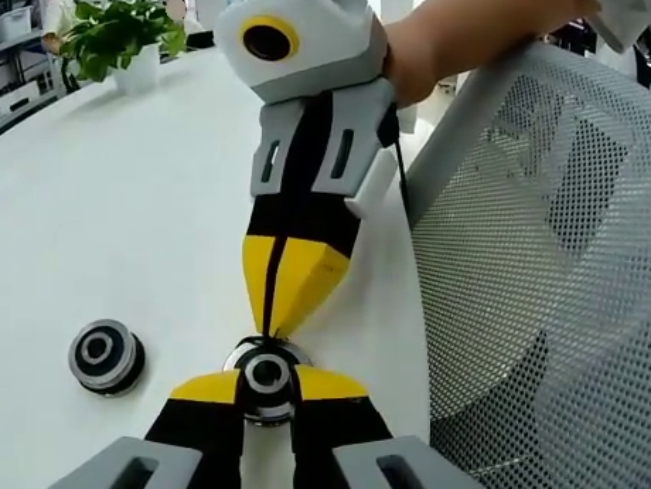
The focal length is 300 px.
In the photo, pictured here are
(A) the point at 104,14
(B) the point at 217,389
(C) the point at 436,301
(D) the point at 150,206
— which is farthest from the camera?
(A) the point at 104,14

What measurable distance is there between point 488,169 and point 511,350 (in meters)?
0.140

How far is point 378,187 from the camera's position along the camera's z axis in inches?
5.19

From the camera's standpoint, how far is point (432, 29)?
17.3cm

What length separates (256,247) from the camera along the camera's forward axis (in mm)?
143

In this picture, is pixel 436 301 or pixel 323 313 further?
pixel 436 301

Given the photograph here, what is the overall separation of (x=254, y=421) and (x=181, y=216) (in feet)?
0.575

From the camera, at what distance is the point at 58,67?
4.184 feet

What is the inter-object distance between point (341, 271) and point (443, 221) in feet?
0.476

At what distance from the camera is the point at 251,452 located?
0.110 m

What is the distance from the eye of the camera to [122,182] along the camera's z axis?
264 millimetres

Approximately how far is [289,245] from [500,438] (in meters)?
0.157

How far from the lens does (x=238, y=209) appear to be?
238mm

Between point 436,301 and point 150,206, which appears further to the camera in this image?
point 150,206

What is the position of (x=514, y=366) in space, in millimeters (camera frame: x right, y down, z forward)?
(110, 68, 135)

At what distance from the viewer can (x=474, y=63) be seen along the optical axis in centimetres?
19.6

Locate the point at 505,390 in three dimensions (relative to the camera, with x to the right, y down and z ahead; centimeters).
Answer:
(10.5, 8.1, 13.2)

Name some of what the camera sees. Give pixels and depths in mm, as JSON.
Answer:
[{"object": "wheel", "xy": [268, 377], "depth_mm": 126}]
